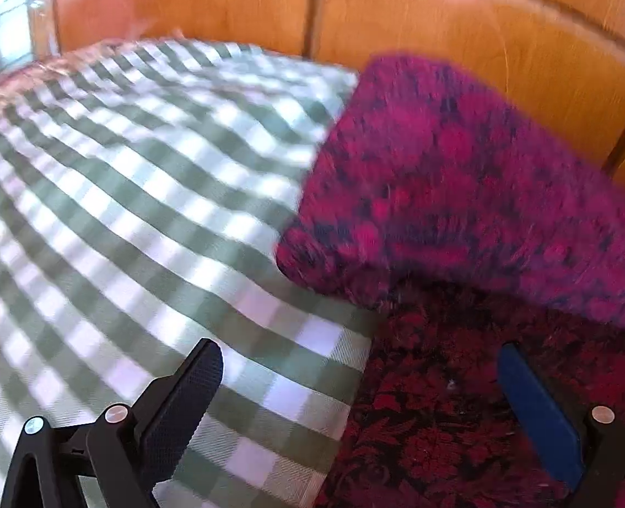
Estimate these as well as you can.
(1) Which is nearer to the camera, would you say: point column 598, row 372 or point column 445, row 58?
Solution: That would be point column 598, row 372.
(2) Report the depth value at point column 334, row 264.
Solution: The depth is 123 mm.
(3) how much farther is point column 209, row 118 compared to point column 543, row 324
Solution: That's about 76 mm.
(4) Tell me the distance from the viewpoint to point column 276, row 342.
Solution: That's 137 mm.
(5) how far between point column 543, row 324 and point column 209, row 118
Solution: Roughly 217 mm in a straight line.
